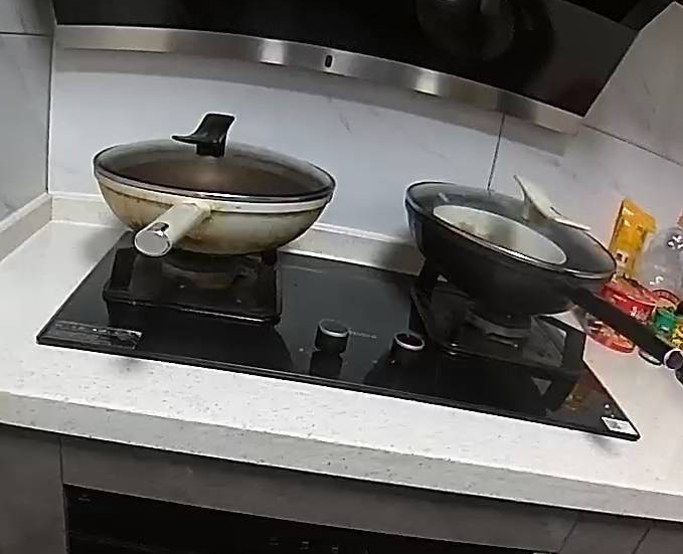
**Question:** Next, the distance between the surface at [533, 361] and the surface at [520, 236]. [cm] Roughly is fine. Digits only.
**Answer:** 20

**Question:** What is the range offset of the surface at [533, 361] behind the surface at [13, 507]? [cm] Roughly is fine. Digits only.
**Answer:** 25

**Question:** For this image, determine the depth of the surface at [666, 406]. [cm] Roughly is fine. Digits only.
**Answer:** 89

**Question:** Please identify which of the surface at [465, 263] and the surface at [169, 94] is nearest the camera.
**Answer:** surface at [465, 263]

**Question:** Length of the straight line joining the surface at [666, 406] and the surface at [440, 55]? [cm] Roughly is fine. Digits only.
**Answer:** 65

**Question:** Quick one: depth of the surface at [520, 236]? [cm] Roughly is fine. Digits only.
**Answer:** 95

